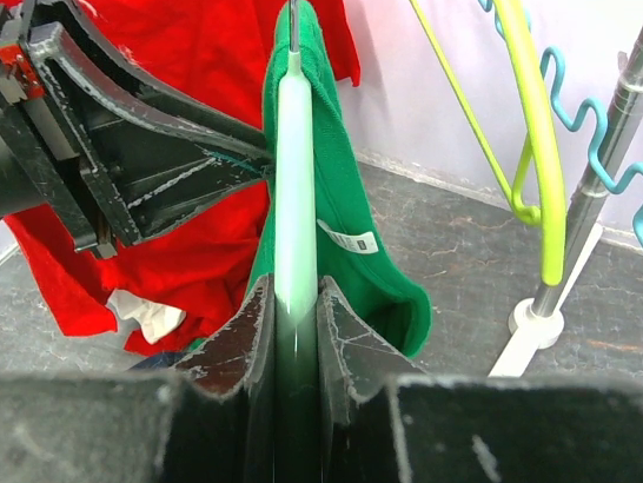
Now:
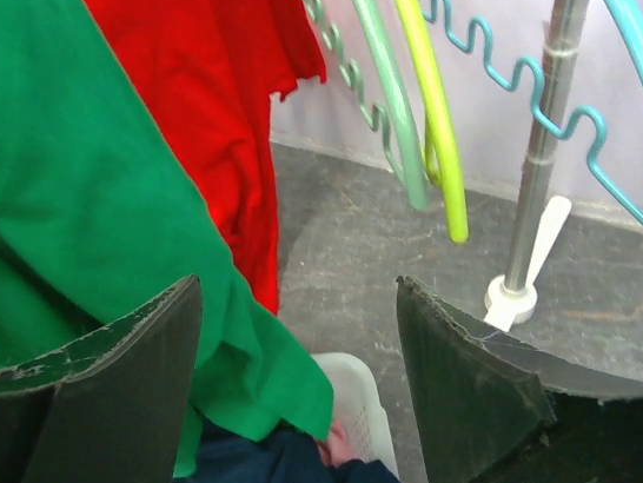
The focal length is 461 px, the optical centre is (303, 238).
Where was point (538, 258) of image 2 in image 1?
[568, 285]
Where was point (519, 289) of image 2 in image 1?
[548, 315]
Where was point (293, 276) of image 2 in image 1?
hidden
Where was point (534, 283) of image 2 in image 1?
[560, 309]
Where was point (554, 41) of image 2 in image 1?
[632, 75]
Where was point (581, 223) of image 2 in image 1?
[610, 250]
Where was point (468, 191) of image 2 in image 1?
[495, 208]
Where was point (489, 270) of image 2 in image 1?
[514, 291]
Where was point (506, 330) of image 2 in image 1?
[531, 356]
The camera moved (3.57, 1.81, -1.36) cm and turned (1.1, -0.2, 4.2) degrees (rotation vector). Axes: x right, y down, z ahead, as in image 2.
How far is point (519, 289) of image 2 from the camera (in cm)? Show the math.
In image 1: (548, 315)
Lens distortion: small
With the camera's turn undone = (548, 315) rotated by (-1.1, 0.2, -4.2) degrees = (556, 306)
Parallax in x = 556 - 519 = 37 px
Pixels from centre = 556 - 303 = 253 px
Depth = (focal length * move right - pixels from centre * move ahead) / parallax = (461 * 3.57 - 253 * (-1.36)) / 37 = (1645.77 - (-344.08)) / 37 = 1989.85 / 37 = 53.8 cm
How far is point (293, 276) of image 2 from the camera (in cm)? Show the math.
In image 1: hidden, so can't triangulate
Depth by eye ≈ 66.4 cm
